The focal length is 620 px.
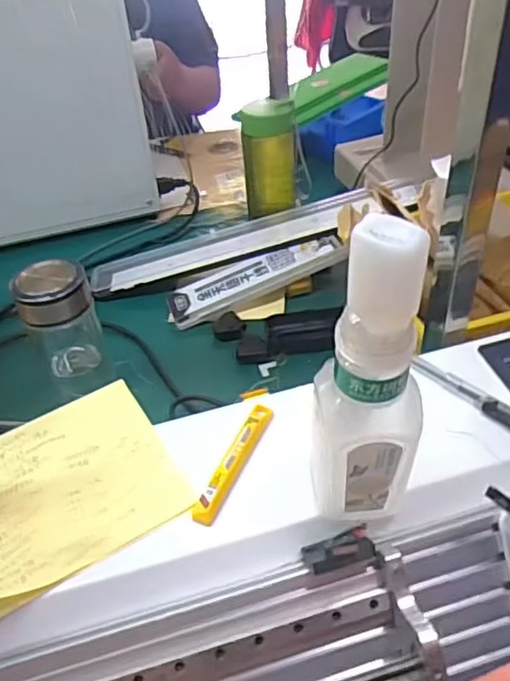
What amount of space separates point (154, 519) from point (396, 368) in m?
0.20

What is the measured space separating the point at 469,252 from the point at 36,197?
2.173ft

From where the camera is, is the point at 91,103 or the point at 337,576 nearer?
the point at 337,576

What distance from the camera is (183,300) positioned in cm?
78.5

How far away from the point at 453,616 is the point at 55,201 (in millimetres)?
769

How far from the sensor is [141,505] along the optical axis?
1.367ft

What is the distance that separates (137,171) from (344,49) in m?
1.70

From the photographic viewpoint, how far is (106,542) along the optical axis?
0.40 metres

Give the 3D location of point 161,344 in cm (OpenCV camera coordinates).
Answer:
(-11.7, 0.5, 77.1)

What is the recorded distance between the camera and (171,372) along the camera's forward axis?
728 millimetres

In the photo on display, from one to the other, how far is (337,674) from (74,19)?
76.1 cm

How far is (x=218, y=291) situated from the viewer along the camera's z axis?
30.80 inches

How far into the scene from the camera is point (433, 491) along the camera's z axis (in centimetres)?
42.6

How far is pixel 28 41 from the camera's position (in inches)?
30.36

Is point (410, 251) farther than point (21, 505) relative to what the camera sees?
No

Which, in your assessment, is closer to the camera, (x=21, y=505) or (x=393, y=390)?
(x=393, y=390)

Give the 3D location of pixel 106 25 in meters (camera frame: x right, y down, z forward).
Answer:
(-0.187, -0.394, 0.782)

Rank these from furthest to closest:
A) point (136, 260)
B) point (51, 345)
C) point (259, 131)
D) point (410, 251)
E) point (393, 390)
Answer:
point (136, 260)
point (259, 131)
point (51, 345)
point (393, 390)
point (410, 251)

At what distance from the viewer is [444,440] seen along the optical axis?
0.45 metres

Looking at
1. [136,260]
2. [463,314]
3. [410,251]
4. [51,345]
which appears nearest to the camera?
[410,251]

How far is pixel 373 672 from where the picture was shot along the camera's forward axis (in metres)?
0.39

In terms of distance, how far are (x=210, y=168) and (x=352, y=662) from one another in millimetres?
878

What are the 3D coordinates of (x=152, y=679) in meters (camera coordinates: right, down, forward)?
(-0.061, 0.203, 0.363)
